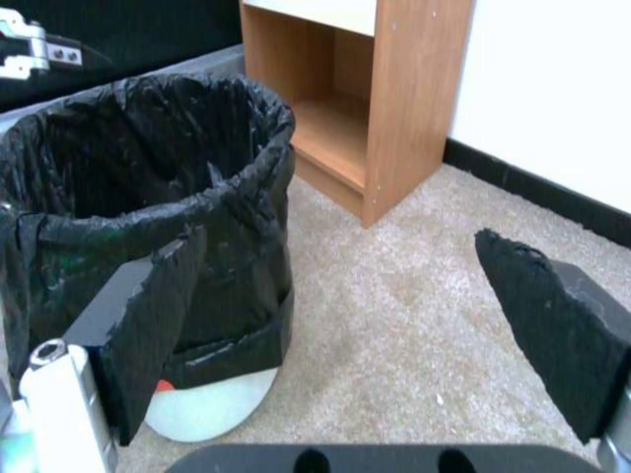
Which has the larger depth value, the surface at (572, 211) or the surface at (342, 384)?
A. the surface at (572, 211)
B. the surface at (342, 384)
A
Which has the larger depth value, the surface at (311, 213) or the surface at (357, 85)?
A. the surface at (357, 85)
B. the surface at (311, 213)
A
Which has the larger depth value, the surface at (564, 39) or the surface at (346, 353)?
A. the surface at (346, 353)
B. the surface at (564, 39)
B
Estimate the camera's range to the surface at (271, 302).
A. 19 centimetres
B. 32 centimetres
B
What's the spatial distance between the surface at (572, 211) and the surface at (271, 302)?
A. 42 centimetres
B. 67 centimetres
B
